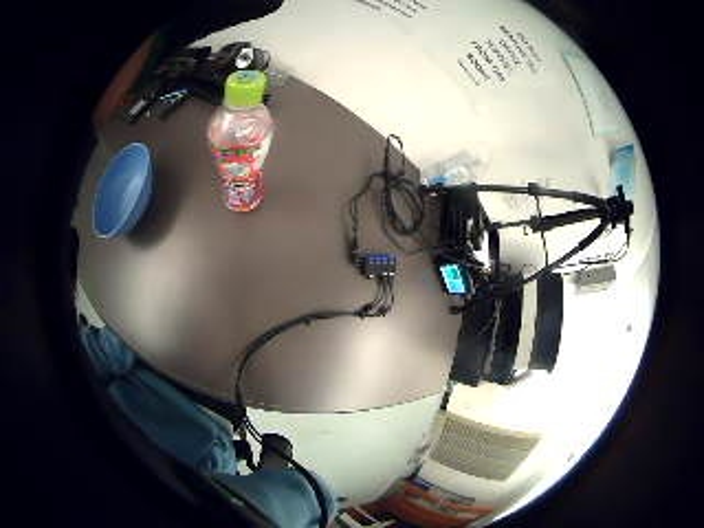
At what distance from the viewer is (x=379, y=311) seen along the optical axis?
36.2cm

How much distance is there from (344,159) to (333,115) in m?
0.152

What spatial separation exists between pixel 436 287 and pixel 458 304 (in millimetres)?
208

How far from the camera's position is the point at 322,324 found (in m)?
0.292

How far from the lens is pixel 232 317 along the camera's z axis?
0.678 ft

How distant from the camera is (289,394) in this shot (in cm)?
23.1

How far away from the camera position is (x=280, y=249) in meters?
0.266

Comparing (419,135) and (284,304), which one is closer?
(284,304)

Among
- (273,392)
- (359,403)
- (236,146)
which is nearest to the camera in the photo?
(236,146)

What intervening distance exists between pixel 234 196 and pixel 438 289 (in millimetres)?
598

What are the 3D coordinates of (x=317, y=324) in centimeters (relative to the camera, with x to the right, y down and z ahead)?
(-7.2, 12.9, 28.7)

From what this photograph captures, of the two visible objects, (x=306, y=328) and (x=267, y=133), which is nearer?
(x=267, y=133)

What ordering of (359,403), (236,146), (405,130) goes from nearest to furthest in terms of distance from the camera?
(236,146)
(359,403)
(405,130)

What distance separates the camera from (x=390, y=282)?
15.34 inches

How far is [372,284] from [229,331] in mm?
289

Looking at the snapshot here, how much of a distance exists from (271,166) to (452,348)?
32.68 inches

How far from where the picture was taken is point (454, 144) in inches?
15.99

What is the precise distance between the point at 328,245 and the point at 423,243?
1.030 ft

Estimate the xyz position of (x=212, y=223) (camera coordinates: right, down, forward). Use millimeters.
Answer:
(-228, -49, 204)

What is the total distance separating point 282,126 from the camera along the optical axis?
0.281 meters

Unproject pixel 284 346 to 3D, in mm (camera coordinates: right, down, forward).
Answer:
(-124, 159, 248)

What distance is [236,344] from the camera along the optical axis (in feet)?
0.665

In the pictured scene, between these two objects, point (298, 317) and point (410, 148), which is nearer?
point (298, 317)
